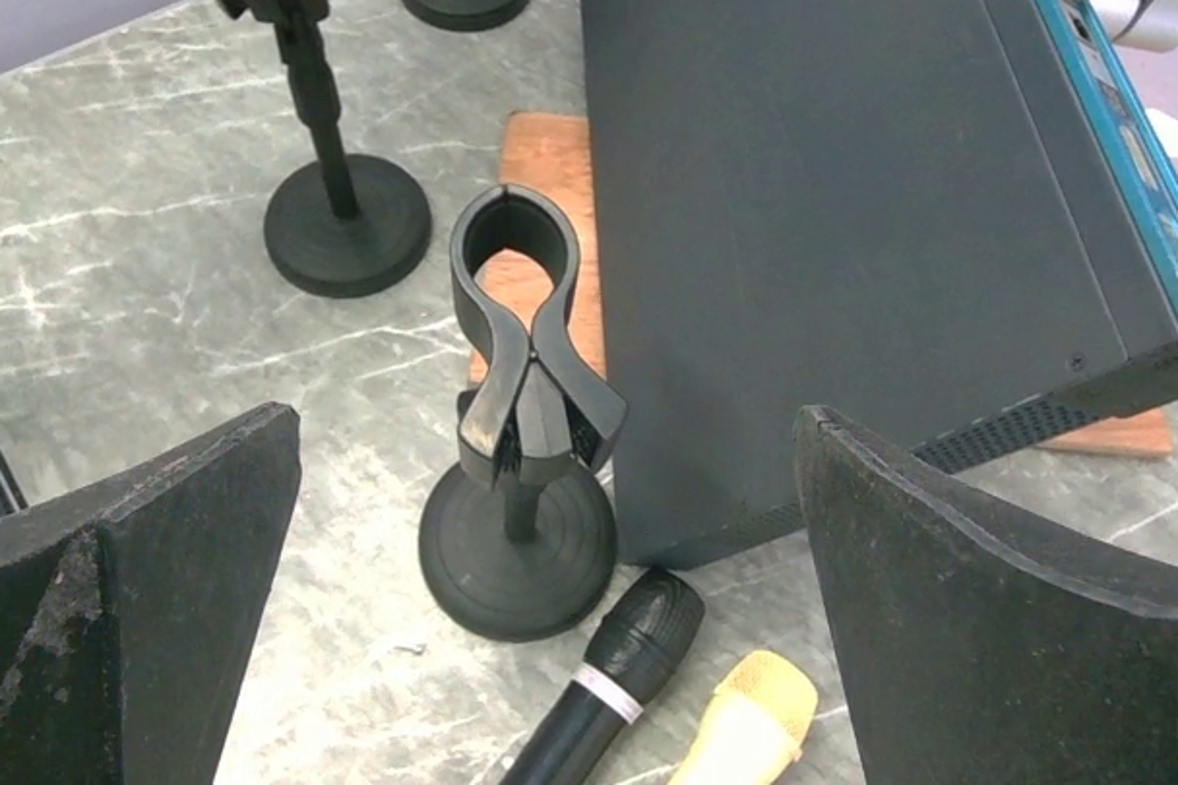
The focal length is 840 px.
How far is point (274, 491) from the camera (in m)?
0.137
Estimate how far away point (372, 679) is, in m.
0.432
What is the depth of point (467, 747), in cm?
41.9
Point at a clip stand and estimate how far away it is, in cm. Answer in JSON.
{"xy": [516, 537], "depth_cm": 45.0}
